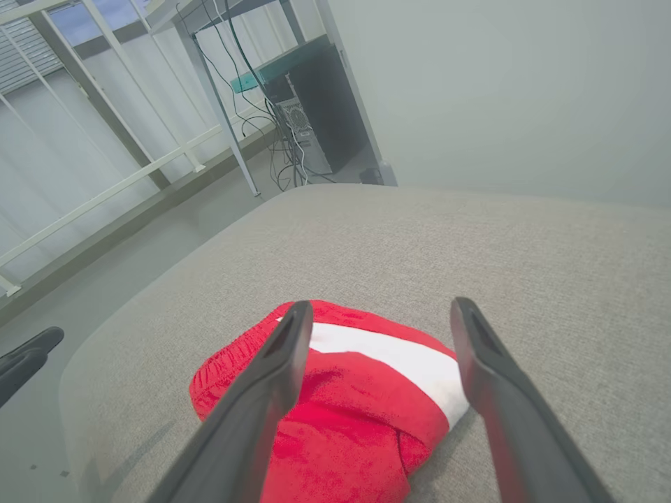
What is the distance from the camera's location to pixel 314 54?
1095 millimetres

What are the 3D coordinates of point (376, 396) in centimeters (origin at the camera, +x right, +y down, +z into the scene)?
(2.2, 7.8, 18.4)

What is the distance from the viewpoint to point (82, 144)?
1.520 meters

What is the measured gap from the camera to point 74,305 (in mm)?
1386

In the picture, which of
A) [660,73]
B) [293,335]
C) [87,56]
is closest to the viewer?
[293,335]

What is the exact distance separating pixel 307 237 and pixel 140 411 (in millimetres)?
259

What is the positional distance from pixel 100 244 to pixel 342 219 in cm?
144.3

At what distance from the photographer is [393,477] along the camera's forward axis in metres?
0.167

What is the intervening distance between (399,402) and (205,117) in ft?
5.983

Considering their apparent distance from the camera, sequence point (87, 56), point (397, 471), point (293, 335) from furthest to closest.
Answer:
point (87, 56) → point (397, 471) → point (293, 335)

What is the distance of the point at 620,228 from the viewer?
0.268 meters

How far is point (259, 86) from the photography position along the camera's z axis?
1152mm

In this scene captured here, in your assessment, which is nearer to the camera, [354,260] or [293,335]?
[293,335]

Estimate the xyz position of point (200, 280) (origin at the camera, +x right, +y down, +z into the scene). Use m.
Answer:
(-0.185, 0.041, 0.502)

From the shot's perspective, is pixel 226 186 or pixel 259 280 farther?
pixel 226 186

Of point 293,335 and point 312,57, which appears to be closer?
point 293,335

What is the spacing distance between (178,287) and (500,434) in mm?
517

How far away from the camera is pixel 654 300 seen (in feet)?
0.664

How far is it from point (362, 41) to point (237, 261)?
1.634ft

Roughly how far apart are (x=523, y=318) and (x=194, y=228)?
147.5cm

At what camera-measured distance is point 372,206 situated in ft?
1.603

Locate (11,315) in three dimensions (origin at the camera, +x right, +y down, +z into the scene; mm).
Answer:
(-1263, 250, 1442)

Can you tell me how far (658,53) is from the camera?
0.360 meters
